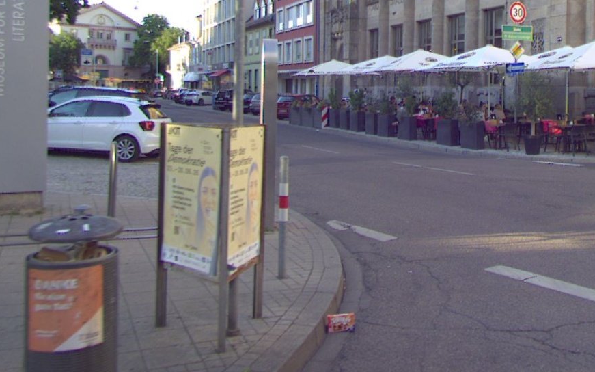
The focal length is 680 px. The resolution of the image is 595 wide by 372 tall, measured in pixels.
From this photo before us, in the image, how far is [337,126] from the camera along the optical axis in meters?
28.2

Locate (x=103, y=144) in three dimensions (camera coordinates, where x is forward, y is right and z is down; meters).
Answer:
(16.60, -4.48, -0.97)

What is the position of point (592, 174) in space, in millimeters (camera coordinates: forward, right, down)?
(11660, 5285, -157)

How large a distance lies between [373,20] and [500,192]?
3469 centimetres

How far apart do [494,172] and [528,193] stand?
2.63m

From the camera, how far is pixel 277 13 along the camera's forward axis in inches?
2446

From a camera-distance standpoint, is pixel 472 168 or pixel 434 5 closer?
pixel 472 168

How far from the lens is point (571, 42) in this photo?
2163 centimetres

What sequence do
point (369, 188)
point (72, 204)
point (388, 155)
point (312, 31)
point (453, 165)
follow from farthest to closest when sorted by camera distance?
point (312, 31), point (388, 155), point (453, 165), point (369, 188), point (72, 204)

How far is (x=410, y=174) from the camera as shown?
1270 centimetres

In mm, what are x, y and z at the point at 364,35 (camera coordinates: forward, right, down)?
(44191, 4491, -9564)

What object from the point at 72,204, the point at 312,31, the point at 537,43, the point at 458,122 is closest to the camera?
the point at 72,204

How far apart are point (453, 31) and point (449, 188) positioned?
1023 inches

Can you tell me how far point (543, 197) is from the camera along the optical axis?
958cm

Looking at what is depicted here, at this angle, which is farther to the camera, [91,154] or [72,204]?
[91,154]

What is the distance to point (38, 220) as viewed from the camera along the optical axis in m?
7.74

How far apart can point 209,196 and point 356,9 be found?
35698mm

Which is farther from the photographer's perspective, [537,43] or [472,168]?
[537,43]

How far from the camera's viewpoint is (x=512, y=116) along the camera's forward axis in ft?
70.6

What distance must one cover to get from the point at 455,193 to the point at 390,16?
106 ft

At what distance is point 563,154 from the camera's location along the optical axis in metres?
17.1

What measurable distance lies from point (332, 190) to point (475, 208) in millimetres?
2911

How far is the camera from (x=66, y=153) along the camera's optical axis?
1705 cm
